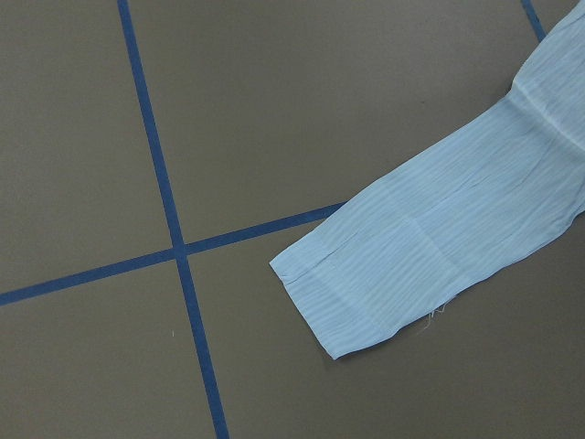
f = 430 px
> Depth reading at pixel (x=127, y=310) (m)?
approximately 0.360 m
> What depth would a depth sensor at the camera report for pixel (x=423, y=180) (m)?
approximately 0.390 m
> How far away does pixel (x=26, y=73) sit from the point where this was shot (m)?
approximately 0.401 m
> camera to pixel (x=477, y=79) distance pls
Measure in m.
approximately 0.415 m
> Find the depth of pixel (x=332, y=282). Measure in m.
approximately 0.369 m
> How much distance separates the camera from pixel (x=260, y=219) (m)?
approximately 0.380 m
> how far away is pixel (x=117, y=227) from the camera in this shot
Measure in m.
approximately 0.374 m
